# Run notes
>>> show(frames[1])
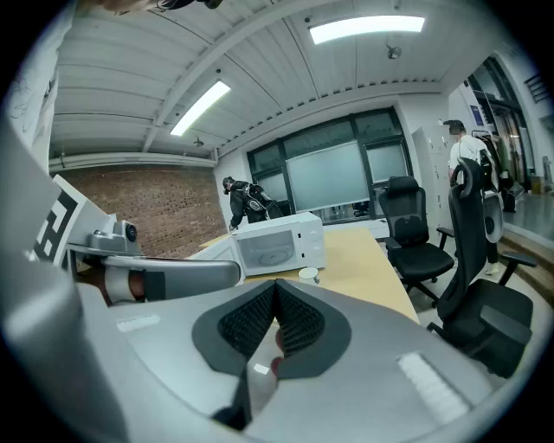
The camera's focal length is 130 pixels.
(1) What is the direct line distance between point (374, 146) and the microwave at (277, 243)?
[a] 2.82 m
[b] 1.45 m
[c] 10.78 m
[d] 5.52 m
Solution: [a]
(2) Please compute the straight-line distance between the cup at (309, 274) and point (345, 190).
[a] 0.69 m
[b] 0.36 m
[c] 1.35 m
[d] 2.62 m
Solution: [d]
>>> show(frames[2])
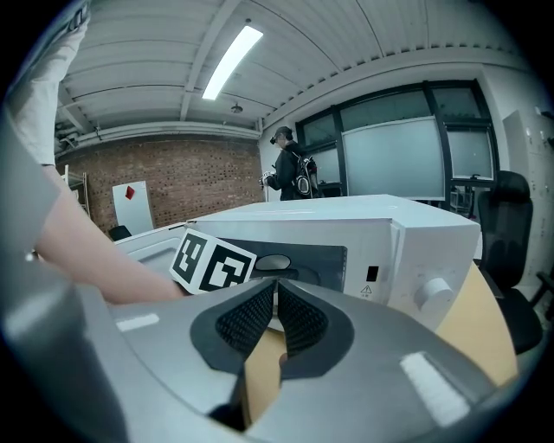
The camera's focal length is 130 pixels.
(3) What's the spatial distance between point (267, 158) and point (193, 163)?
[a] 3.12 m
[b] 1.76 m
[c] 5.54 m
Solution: [b]
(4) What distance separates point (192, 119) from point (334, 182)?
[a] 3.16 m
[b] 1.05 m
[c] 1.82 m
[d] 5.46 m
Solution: [a]
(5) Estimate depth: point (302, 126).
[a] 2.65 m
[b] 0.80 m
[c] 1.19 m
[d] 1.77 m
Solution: [a]
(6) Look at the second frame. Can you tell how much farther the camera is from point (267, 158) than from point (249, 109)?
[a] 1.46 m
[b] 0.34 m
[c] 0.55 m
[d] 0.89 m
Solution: [d]
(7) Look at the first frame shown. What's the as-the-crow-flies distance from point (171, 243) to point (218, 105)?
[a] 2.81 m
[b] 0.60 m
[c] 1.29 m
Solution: [a]
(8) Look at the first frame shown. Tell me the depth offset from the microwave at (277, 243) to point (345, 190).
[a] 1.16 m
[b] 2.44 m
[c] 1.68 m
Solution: [c]
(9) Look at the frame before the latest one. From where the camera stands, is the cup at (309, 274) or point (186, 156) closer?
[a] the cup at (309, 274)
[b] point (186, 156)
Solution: [a]
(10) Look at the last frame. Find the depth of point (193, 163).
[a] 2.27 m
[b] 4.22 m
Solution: [a]
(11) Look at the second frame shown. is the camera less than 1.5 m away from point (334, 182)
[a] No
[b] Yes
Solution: [a]
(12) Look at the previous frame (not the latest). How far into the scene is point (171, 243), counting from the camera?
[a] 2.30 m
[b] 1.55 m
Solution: [a]
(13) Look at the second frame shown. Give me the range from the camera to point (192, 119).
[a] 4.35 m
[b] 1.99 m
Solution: [b]
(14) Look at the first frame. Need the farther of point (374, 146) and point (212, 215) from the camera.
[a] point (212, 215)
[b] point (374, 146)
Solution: [a]
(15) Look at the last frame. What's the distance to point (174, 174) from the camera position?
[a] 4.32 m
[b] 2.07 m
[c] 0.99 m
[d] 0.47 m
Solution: [b]
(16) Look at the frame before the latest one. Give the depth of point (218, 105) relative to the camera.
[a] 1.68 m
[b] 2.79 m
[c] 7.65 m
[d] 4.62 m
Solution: [a]
